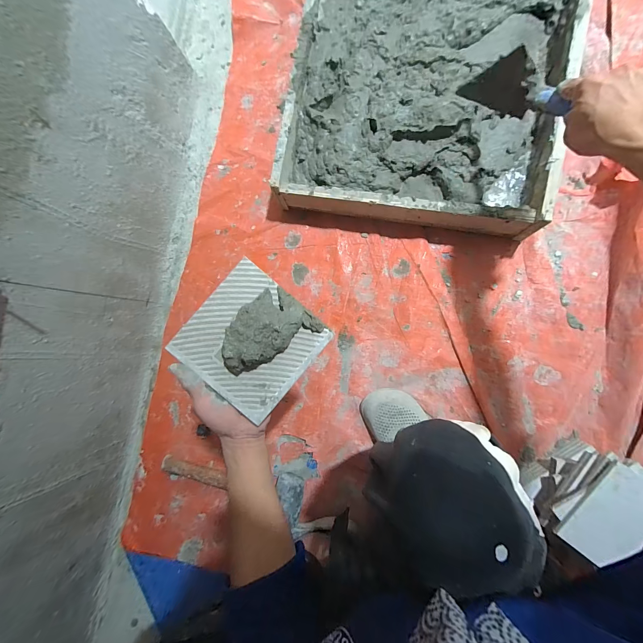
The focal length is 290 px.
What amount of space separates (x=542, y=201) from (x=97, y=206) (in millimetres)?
781

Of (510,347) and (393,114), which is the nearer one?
(393,114)

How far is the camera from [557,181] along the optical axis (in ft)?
1.647

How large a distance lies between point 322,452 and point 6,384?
0.572 metres

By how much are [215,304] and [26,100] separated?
14.62 inches

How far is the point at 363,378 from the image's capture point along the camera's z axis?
2.151 feet

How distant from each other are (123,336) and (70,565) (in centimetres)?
53.2

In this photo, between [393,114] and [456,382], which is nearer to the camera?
[393,114]

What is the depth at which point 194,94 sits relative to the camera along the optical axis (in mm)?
677

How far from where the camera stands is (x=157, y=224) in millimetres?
656

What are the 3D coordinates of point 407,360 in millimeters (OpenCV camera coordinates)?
(187, 84, 630)

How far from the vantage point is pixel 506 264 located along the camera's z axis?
0.617 metres

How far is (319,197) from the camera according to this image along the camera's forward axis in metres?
0.588

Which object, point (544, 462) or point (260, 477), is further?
point (544, 462)

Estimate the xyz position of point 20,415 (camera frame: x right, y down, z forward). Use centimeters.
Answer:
(-51.1, 15.9, 49.3)

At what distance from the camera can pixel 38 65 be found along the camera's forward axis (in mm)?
386

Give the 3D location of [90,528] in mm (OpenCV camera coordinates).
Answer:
(-550, 492, 693)

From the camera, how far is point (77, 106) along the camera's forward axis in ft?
1.461

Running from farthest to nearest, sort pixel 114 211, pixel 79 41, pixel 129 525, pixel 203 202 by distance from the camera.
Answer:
pixel 129 525, pixel 203 202, pixel 114 211, pixel 79 41

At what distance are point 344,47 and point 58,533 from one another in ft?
3.886

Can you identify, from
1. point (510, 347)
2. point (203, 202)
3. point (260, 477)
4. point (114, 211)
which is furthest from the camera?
point (203, 202)

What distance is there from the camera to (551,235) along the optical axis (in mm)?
609

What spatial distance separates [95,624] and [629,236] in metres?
1.525
